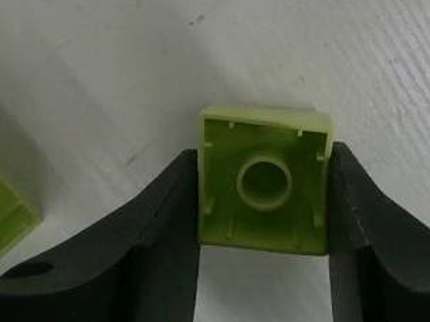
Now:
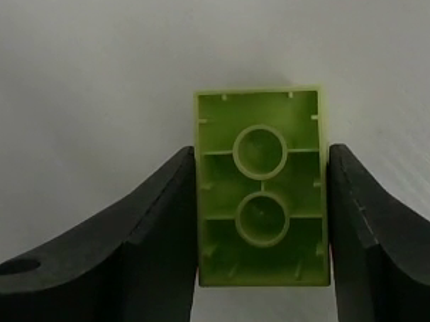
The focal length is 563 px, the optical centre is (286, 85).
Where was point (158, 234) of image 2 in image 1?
on the gripper
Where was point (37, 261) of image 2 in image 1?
on the gripper
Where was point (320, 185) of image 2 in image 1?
moved
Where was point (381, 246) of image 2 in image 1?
on the gripper
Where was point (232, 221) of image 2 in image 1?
moved
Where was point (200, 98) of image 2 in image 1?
moved
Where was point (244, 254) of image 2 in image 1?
moved
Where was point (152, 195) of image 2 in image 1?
on the gripper
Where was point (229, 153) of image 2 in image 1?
moved
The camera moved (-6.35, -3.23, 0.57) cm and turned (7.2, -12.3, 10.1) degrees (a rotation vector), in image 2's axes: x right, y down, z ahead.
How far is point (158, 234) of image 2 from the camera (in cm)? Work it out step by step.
Match in image 1: it moves with the camera, so can't triangulate
Depth ≈ 9.1 cm
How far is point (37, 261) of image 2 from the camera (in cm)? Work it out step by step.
Match in image 1: it moves with the camera, so can't triangulate
Depth ≈ 7.6 cm
